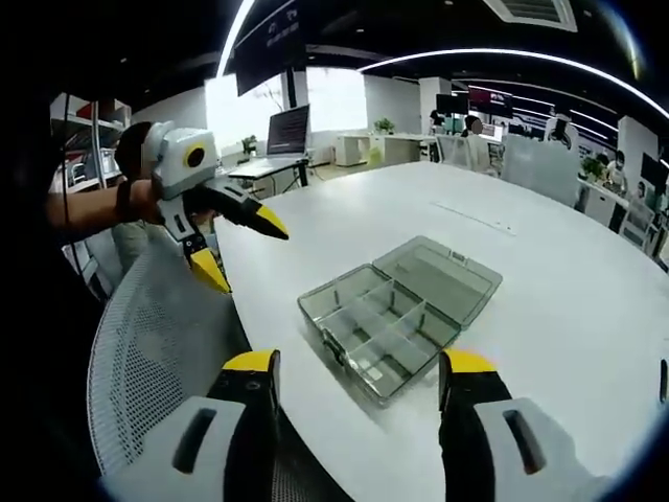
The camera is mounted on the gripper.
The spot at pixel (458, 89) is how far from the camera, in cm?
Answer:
roughly 428 centimeters
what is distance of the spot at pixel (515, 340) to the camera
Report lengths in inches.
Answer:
roughly 9 inches
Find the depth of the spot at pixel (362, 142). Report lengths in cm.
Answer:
roughly 446 centimeters
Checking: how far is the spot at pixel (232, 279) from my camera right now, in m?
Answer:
roughly 0.38 meters
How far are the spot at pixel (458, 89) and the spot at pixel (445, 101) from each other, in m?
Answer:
roughly 2.43 meters
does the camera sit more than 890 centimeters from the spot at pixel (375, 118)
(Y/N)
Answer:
N
